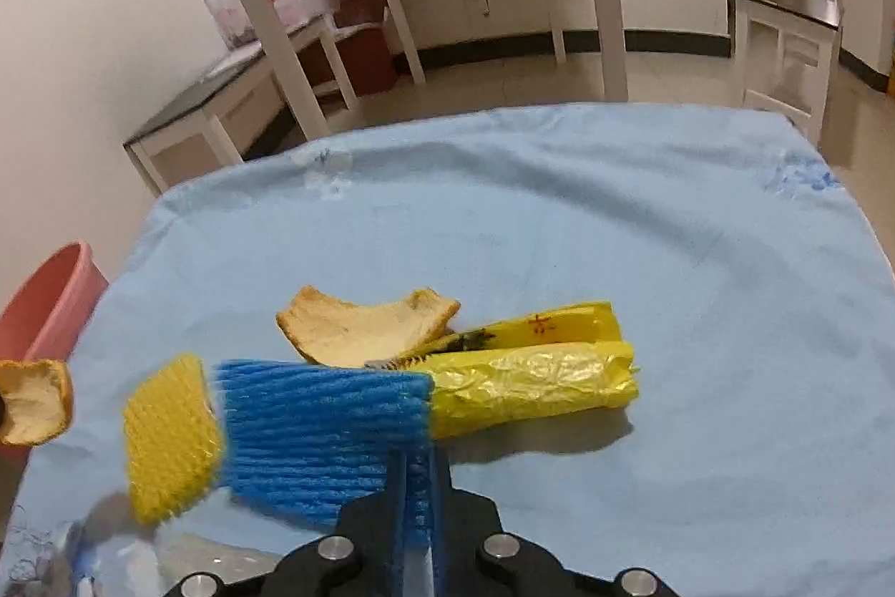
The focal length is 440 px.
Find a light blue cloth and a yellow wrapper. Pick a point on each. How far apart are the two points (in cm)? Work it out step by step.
Light blue cloth: pixel (769, 472), depth ≈ 10.3 cm
Yellow wrapper: pixel (478, 387), depth ≈ 13.1 cm
Gap in the image plane ≈ 9.7 cm
Depth gap = 13.1 − 10.3 = 2.8 cm
Distance = √(gap in the image plane² + depth gap²) = √(9.7² + 2.8²) = 10.1 cm
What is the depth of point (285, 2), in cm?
121.1
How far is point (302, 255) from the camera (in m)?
0.238
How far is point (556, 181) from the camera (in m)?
0.205
